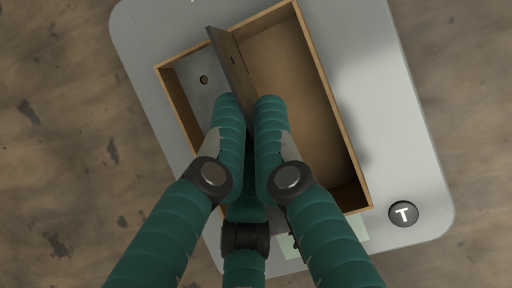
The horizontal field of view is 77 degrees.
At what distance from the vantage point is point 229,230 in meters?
0.11

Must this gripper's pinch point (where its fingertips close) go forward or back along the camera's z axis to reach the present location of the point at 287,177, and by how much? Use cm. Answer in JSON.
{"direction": "back", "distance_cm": 3.9}

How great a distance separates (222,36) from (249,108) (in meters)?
0.03

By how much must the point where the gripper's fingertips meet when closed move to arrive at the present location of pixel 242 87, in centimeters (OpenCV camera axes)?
(-0.3, -1.7, 0.0)

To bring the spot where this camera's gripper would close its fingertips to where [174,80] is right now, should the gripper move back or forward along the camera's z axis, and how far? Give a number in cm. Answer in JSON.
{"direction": "forward", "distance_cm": 5.3}

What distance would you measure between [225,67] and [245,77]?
2.2 centimetres

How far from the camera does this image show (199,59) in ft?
0.50

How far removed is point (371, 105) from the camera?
193mm

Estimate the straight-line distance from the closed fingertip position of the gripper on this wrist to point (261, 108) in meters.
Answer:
0.01

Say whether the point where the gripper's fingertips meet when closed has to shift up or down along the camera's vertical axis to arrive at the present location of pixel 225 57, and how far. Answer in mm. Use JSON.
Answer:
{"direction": "up", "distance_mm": 27}

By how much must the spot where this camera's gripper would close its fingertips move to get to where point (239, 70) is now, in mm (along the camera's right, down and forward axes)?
(-4, -25, 5)

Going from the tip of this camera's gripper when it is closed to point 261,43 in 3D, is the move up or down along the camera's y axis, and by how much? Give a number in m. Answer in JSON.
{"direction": "up", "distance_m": 0.055}

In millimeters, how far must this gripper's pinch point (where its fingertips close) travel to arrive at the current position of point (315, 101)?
79

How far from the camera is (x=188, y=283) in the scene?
0.908 feet

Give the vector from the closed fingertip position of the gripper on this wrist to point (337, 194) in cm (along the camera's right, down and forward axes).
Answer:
(5.1, 3.6, 6.2)

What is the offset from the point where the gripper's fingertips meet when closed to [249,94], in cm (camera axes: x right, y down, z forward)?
(0.0, -1.5, 0.6)

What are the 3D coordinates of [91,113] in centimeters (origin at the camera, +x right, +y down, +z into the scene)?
(-13.2, -2.4, 25.8)

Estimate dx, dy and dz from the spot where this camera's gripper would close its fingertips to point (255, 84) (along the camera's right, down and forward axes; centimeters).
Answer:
(0.2, -3.2, 7.1)

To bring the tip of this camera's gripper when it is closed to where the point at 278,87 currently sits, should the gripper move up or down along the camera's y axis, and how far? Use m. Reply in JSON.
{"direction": "up", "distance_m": 0.029}

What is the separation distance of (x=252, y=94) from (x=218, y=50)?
2.9 centimetres
